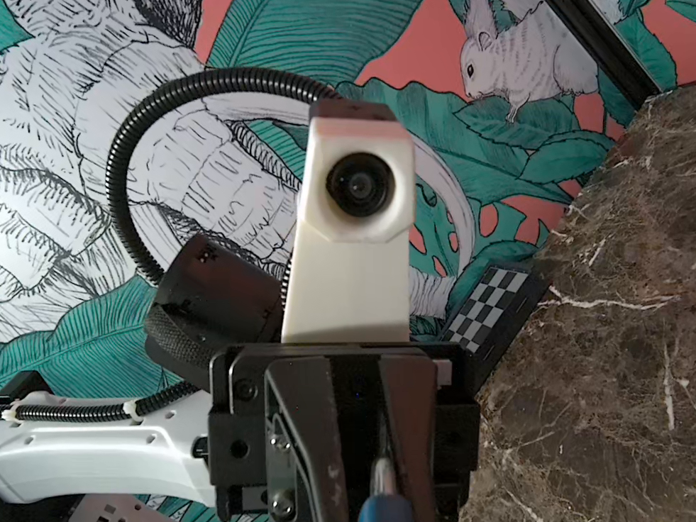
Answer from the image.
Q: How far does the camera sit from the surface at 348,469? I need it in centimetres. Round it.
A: I'd estimate 13 cm.
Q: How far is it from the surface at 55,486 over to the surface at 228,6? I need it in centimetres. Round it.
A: The distance is about 57 cm.
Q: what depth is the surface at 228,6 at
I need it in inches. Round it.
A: Depth: 26 in.
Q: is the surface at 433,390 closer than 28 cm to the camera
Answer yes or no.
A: Yes
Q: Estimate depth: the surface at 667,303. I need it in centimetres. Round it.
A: Close to 44 cm.
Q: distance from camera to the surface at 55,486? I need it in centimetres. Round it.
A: I'd say 33 cm.
